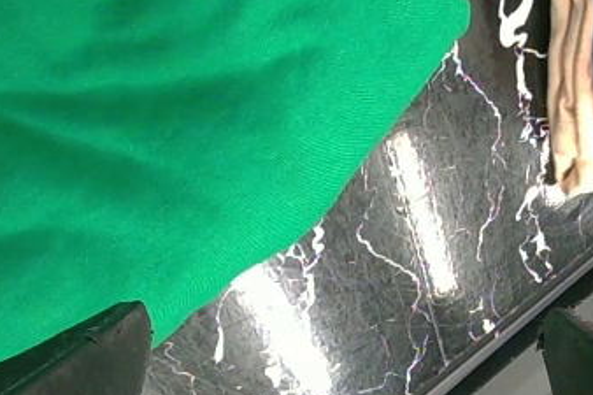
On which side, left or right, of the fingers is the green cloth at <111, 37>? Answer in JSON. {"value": "left"}
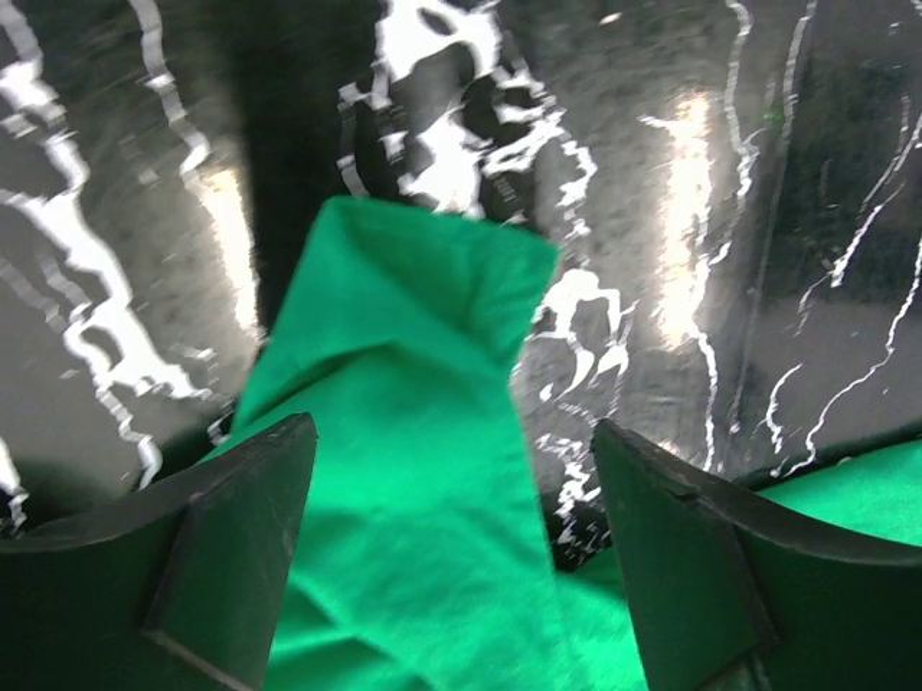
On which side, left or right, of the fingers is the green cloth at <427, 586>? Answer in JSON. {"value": "left"}
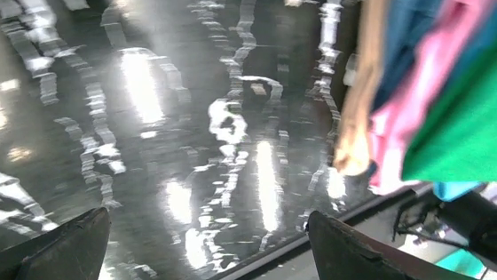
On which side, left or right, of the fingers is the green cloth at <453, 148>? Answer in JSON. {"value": "right"}
